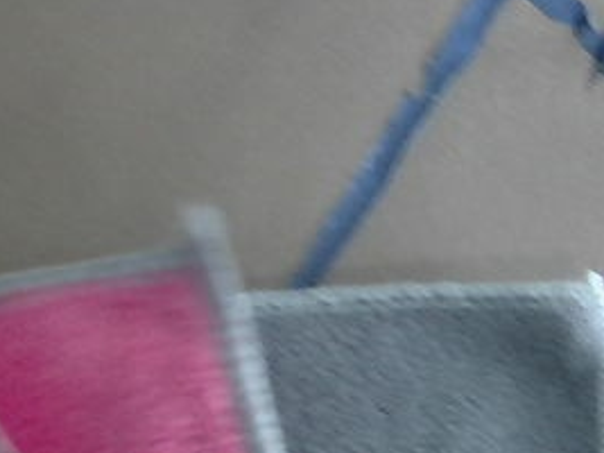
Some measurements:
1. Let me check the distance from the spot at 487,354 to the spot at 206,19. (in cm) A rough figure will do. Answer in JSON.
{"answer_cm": 11}
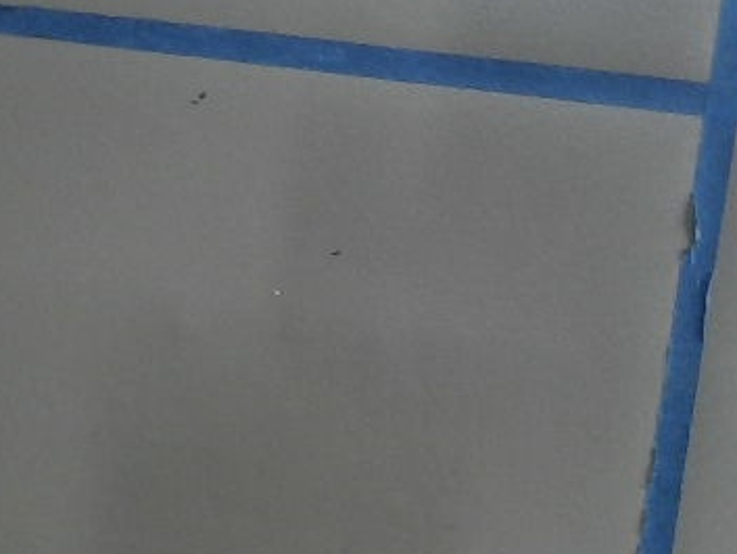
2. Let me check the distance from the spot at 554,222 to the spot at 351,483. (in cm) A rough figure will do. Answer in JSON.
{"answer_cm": 10}
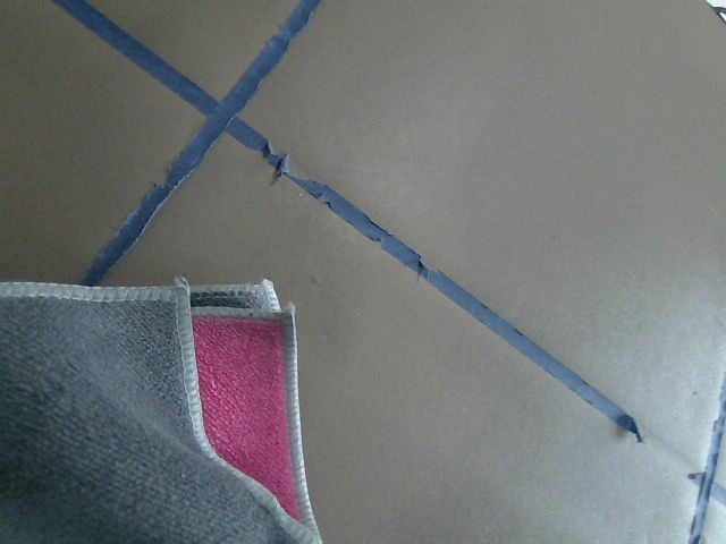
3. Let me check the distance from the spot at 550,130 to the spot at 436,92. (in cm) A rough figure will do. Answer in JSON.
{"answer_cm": 9}
